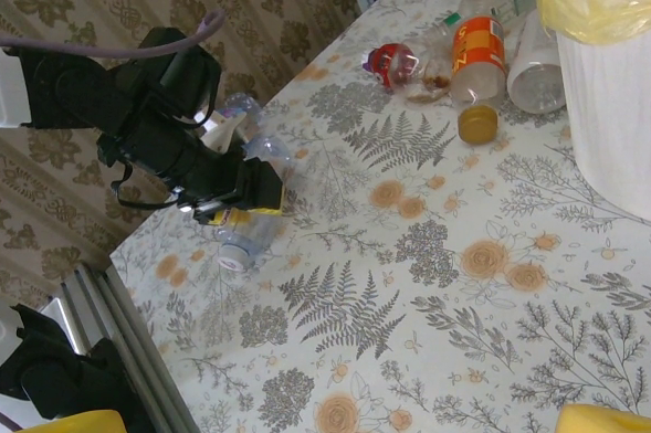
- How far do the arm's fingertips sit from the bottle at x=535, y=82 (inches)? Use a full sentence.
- The separation between the fingertips and the bottle at x=535, y=82 measures 17.2 in.
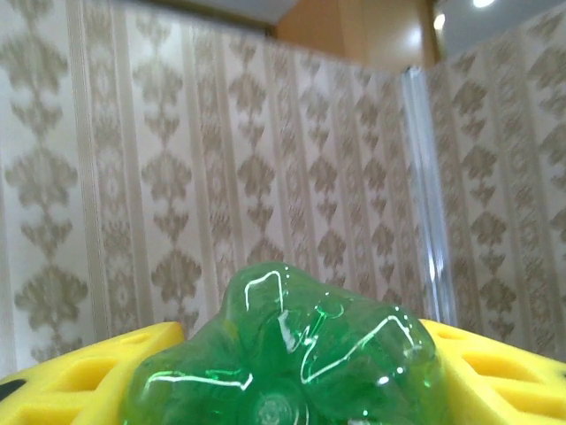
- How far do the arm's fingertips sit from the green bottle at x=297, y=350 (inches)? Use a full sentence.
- The separation between the fingertips and the green bottle at x=297, y=350 measures 0.9 in.
